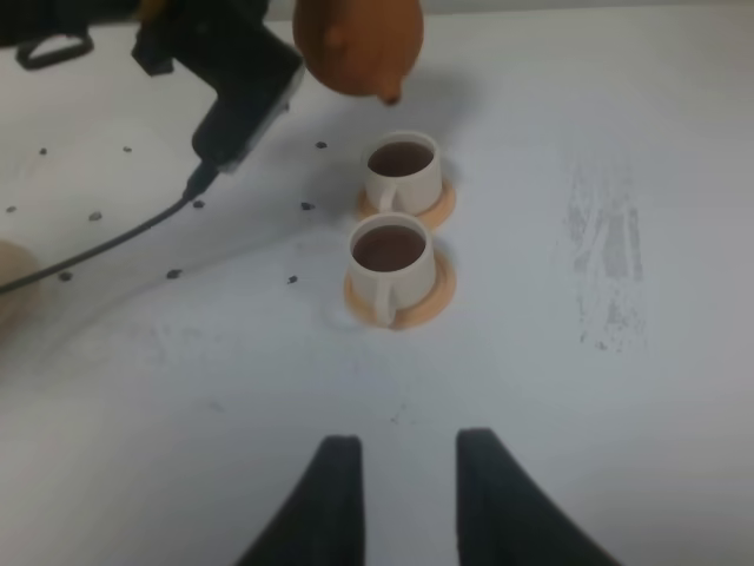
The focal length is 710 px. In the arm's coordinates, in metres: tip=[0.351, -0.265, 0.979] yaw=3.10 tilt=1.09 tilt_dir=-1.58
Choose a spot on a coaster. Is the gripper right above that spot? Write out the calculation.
Coaster: at (438, 300)
Where the gripper would land: below the image
Offset right in the image ≈ 0.020 m
Offset up in the image ≈ 0.228 m
Image right, in the arm's axes = (cos(yaw), sin(yaw)) = (cos(3.10), sin(3.10)) = (-0.999, 0.042)
Image up, in the arm's axes = (-sin(yaw), cos(yaw)) = (-0.042, -0.999)
Move = offset right × image right + offset up × image up = 0.020 × (-0.999, 0.042) + 0.228 × (-0.042, -0.999) = (-0.030, -0.227) m
New position = tip + move = (0.351, -0.265) + (-0.030, -0.227) = (0.321, -0.492) m
Length of the move = √((-0.030)² + (-0.227)²) = 0.229 m
Lined up (within 0.02 m)? 0.229 ≥ 0.02, so no
